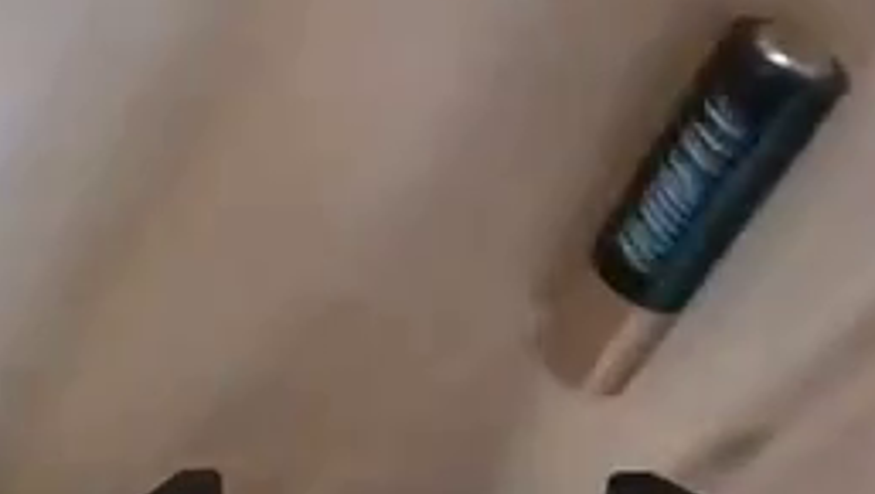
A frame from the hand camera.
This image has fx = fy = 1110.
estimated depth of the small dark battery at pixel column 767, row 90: 4.5 in
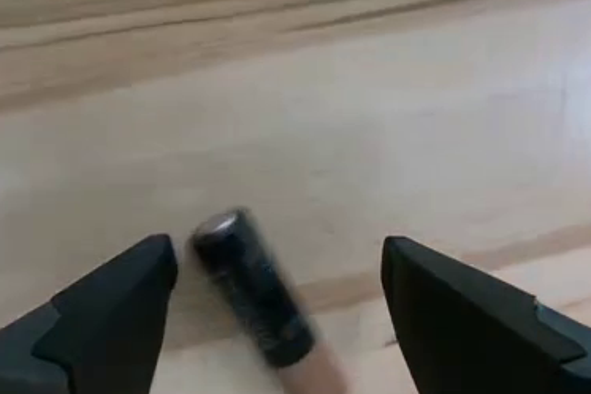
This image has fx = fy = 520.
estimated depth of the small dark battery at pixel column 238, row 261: 4.2 in
